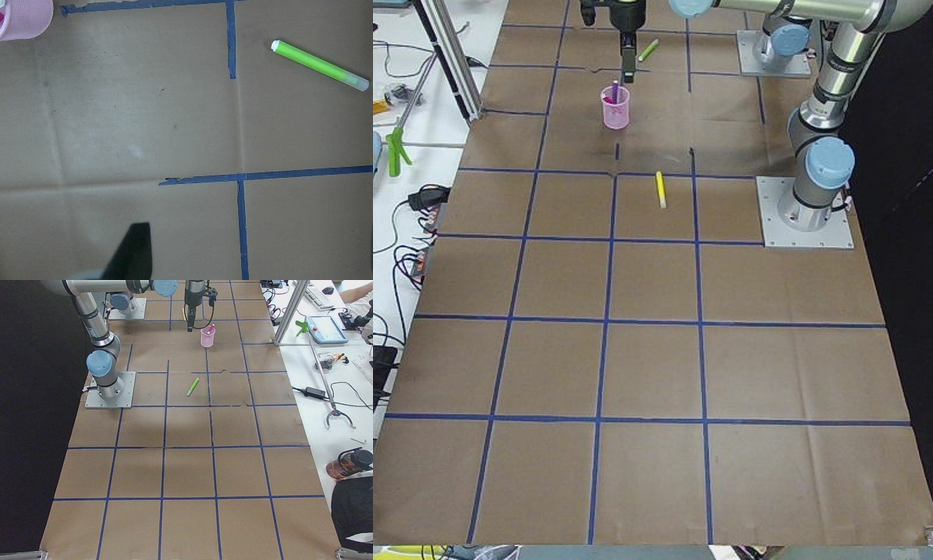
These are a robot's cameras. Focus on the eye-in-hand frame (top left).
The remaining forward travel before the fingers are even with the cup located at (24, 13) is 23 centimeters.
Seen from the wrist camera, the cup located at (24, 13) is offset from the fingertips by 23 centimeters to the left.
